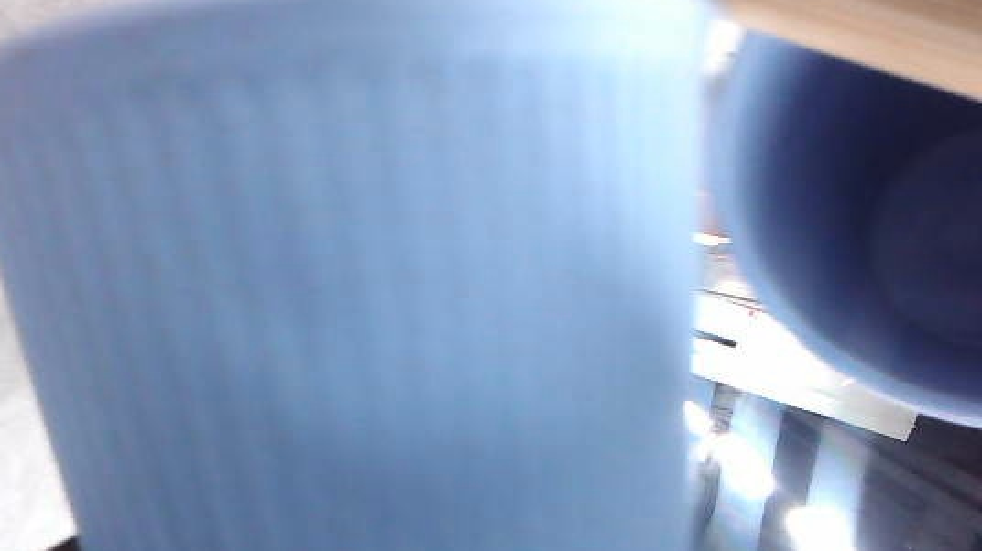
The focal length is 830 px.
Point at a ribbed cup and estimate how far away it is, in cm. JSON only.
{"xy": [361, 379], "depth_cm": 6.6}
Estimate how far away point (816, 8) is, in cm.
7.6
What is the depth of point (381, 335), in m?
0.065
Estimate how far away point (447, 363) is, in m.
0.067
